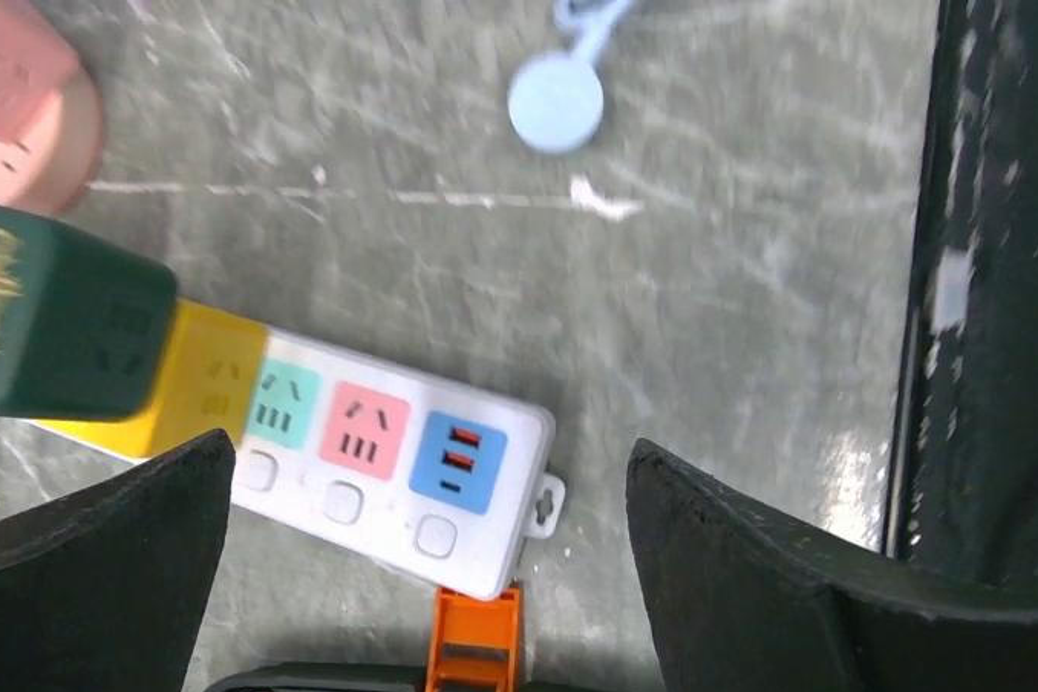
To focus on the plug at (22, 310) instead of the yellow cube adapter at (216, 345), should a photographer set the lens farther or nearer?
nearer

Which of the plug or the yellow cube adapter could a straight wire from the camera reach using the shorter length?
the plug

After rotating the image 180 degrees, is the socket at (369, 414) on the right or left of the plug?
left

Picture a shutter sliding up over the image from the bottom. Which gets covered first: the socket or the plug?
the socket

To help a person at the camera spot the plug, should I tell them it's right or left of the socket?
left

